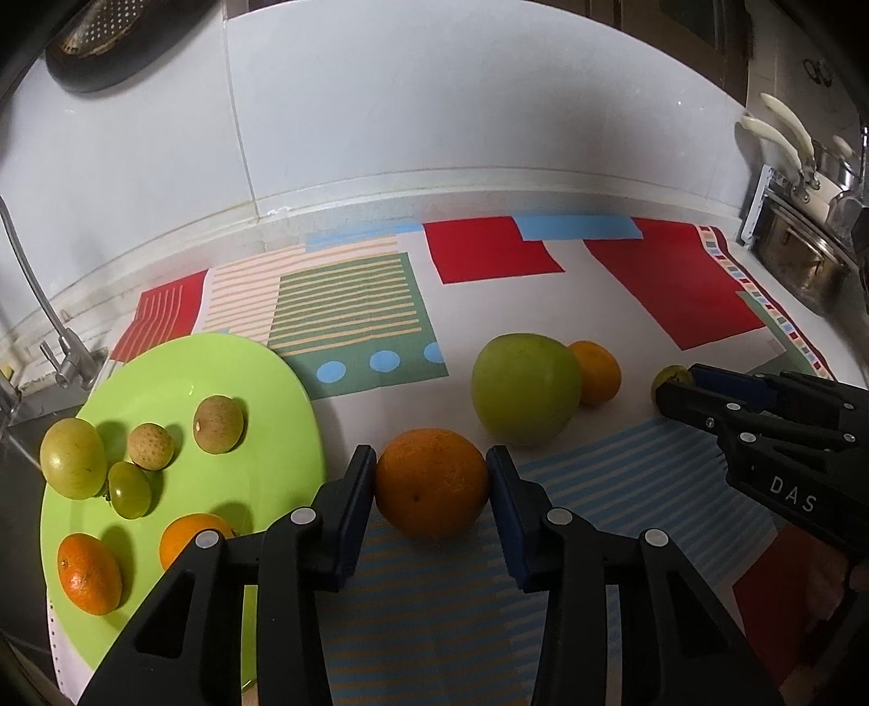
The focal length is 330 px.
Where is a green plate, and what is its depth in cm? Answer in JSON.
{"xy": [276, 469], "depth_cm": 12.9}
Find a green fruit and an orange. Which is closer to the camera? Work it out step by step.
Green fruit: pixel (526, 378), depth ≈ 12.4 cm
Orange: pixel (429, 479), depth ≈ 10.3 cm
Comparison: 10.3 < 12.4
Closer to the camera: orange
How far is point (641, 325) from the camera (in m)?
0.211
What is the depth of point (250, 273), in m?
0.256
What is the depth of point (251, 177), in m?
0.230
